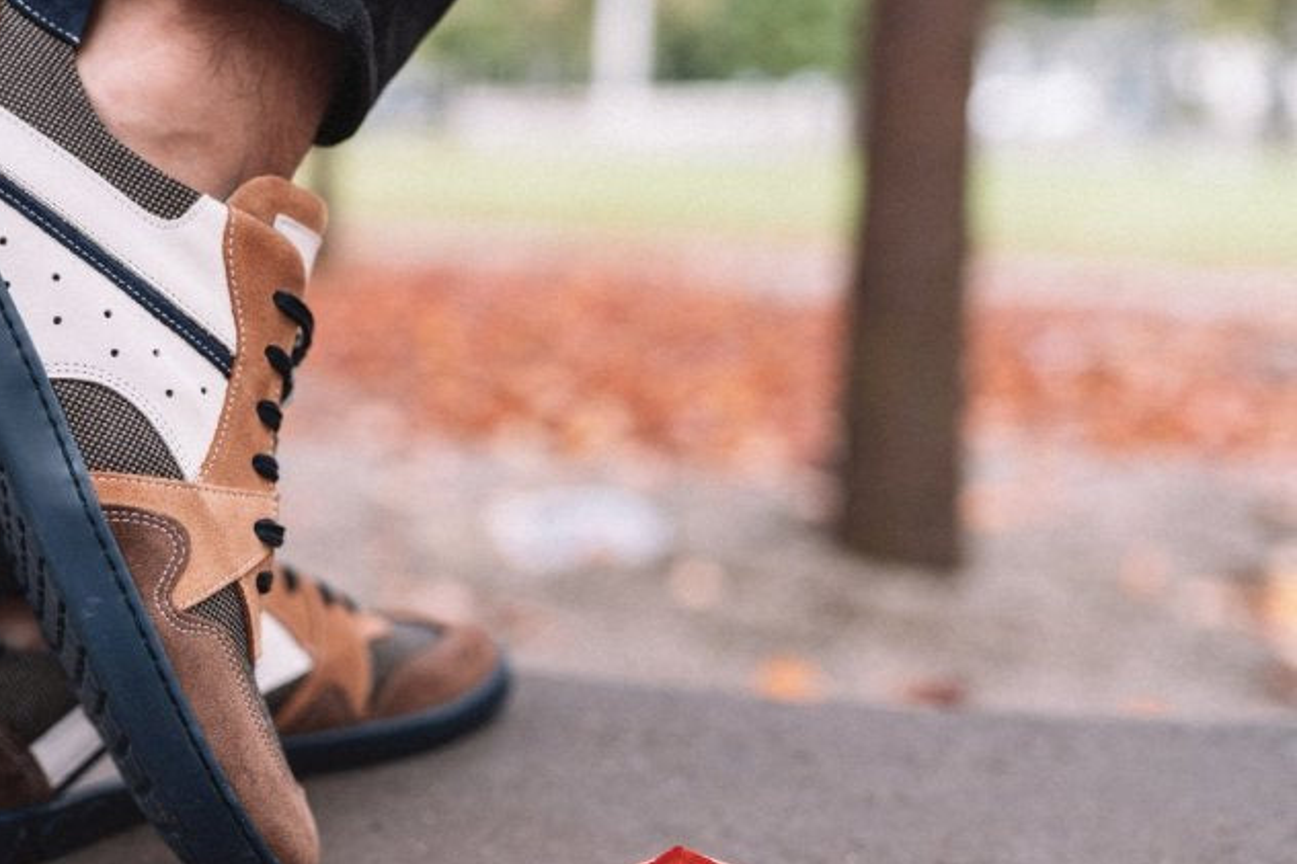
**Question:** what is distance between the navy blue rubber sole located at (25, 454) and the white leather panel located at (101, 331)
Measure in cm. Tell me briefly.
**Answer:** Roughly 5.2 centimetres.

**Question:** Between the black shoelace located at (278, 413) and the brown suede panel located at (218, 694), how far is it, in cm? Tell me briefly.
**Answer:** Around 9.8 centimetres.

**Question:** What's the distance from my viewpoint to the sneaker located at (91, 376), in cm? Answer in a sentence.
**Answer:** The camera is 76.2 centimetres from the sneaker located at (91, 376).

